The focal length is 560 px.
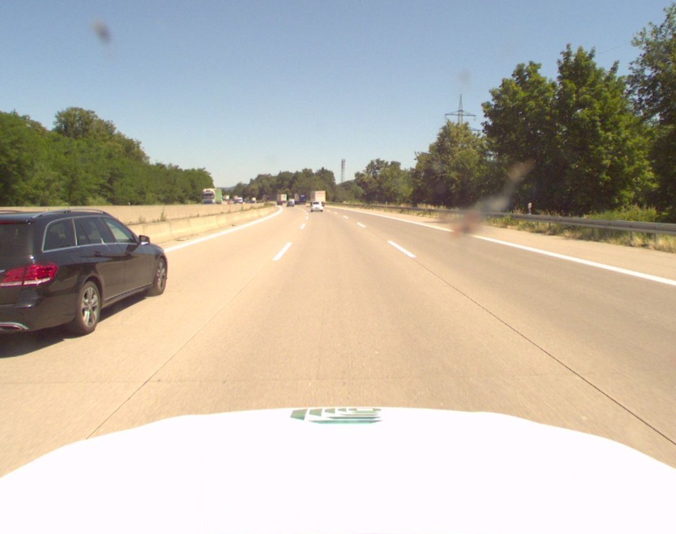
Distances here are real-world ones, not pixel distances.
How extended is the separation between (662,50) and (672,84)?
288cm

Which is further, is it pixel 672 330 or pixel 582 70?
pixel 582 70

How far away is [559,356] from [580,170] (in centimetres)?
2922

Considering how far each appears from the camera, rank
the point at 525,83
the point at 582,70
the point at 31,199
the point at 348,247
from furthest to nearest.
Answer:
the point at 31,199 > the point at 525,83 > the point at 582,70 > the point at 348,247

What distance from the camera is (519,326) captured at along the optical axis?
6786mm

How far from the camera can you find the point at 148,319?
7.52 metres

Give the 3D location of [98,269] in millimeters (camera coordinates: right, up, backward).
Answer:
(-2995, -10, -6973)

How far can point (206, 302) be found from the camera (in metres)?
8.80

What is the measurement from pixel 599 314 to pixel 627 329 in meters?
0.85

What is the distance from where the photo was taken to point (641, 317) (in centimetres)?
725

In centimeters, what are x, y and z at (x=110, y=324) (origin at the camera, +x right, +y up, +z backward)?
(-289, -70, -719)

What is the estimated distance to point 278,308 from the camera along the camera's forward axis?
26.6 ft

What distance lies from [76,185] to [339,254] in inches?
2447

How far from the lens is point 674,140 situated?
2132cm

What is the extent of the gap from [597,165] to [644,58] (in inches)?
451

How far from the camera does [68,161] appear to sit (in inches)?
2559

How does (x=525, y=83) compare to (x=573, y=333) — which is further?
(x=525, y=83)

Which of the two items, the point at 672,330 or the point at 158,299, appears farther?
the point at 158,299

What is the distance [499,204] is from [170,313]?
38791 mm

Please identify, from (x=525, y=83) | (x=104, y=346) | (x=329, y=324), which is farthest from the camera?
(x=525, y=83)

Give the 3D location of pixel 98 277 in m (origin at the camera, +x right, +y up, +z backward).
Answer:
(-3.00, -0.10, -7.00)

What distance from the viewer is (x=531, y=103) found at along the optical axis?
32060mm

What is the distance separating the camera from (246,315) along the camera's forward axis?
7.69 metres
